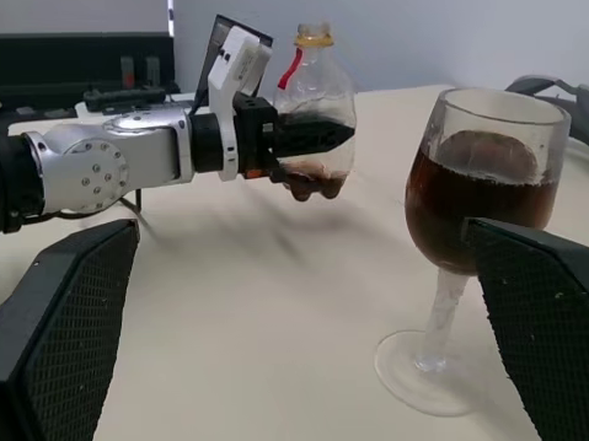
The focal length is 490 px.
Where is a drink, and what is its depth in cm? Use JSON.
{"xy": [482, 175], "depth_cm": 21.5}
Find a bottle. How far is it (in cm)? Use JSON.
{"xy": [315, 90], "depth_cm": 39.3}
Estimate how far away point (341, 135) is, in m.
0.41
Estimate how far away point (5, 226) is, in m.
0.32
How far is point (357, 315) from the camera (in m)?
0.36
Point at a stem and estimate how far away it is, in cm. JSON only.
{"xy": [429, 360], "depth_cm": 31.5}
